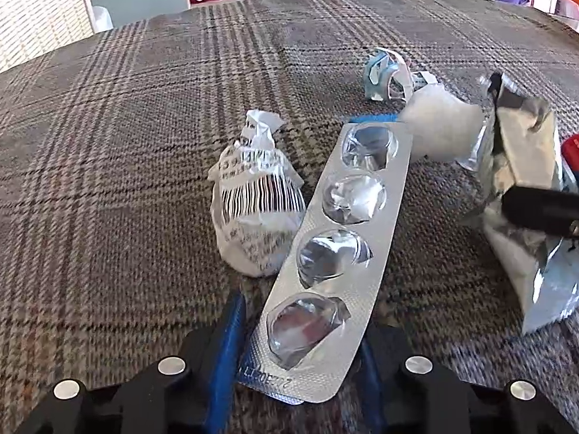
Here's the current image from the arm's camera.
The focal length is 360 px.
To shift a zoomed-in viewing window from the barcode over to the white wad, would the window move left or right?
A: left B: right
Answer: B: right
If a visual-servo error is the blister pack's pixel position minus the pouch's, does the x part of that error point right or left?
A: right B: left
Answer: B: left
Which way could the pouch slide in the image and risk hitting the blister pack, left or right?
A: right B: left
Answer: B: left
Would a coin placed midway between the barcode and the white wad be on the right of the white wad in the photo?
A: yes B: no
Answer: B: no
